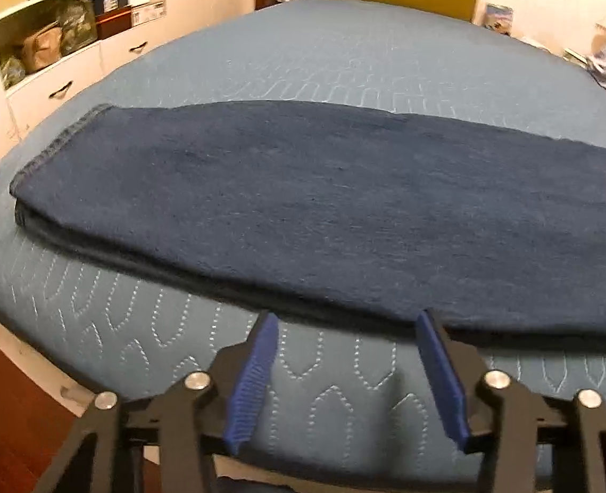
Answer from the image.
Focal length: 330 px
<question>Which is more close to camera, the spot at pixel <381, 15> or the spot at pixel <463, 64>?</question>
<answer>The nearer to the camera, of the spot at pixel <381, 15> and the spot at pixel <463, 64>, is the spot at pixel <463, 64>.</answer>
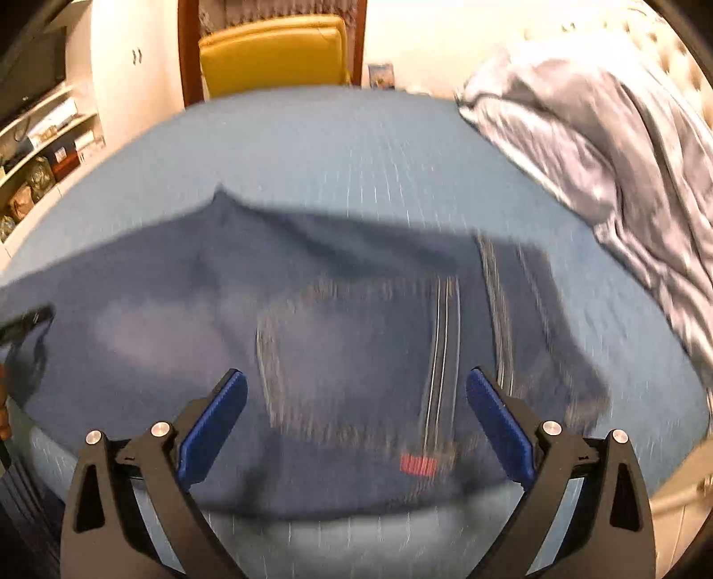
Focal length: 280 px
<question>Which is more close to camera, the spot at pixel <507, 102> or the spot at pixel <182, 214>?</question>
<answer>The nearer to the camera, of the spot at pixel <507, 102> and the spot at pixel <182, 214>, is the spot at pixel <182, 214>.</answer>
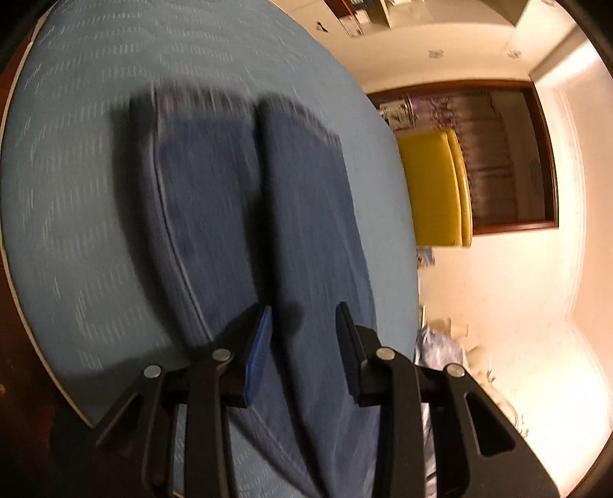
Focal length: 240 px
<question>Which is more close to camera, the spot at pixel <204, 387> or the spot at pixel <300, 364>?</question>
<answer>The nearer to the camera, of the spot at pixel <204, 387> and the spot at pixel <300, 364>, is the spot at pixel <204, 387>.</answer>
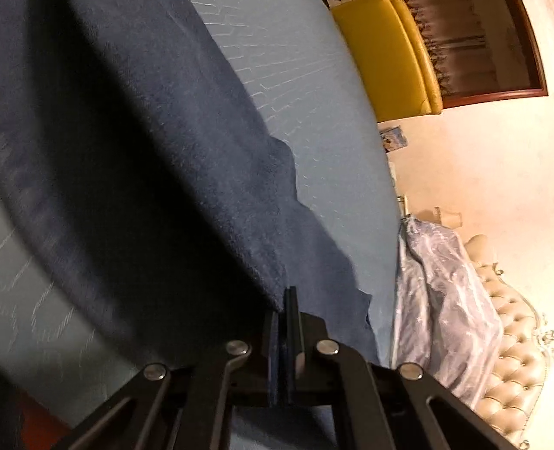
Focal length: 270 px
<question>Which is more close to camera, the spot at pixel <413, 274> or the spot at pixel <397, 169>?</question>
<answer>The nearer to the camera, of the spot at pixel <413, 274> and the spot at pixel <397, 169>, is the spot at pixel <413, 274>.</answer>
